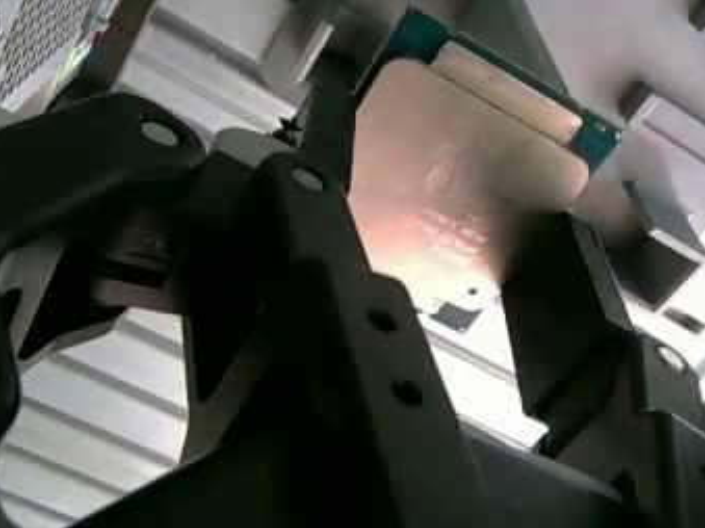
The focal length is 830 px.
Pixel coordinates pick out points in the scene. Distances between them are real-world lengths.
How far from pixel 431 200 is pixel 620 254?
0.896ft

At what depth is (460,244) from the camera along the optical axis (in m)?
0.152

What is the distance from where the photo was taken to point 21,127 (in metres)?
0.096

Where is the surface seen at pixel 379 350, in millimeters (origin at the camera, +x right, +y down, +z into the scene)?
(3, 8, 82)

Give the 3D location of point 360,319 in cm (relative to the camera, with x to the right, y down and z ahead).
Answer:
(0.1, 0.6, 8.4)

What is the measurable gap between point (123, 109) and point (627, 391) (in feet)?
0.249

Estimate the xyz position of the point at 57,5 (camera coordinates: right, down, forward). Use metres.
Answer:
(-0.087, -0.076, 0.243)

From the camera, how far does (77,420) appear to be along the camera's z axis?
47.8 centimetres

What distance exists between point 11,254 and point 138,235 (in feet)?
0.077

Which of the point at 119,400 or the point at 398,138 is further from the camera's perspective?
the point at 119,400

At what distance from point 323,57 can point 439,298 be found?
0.198 metres

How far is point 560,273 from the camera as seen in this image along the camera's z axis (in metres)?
0.141

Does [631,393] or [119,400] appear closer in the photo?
[631,393]

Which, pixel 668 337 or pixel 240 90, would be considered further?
pixel 668 337

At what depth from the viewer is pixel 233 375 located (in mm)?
98

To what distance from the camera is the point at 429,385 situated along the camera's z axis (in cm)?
8.1

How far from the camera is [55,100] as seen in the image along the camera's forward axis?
322 mm

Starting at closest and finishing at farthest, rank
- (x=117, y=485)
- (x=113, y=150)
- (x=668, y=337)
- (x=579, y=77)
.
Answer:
(x=113, y=150) < (x=579, y=77) < (x=668, y=337) < (x=117, y=485)

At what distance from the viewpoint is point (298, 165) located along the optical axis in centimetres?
11.3

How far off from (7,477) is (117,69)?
286mm

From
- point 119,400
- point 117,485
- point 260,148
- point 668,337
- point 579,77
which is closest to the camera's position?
point 260,148

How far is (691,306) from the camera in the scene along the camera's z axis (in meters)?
0.420

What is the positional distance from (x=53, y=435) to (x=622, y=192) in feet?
1.125
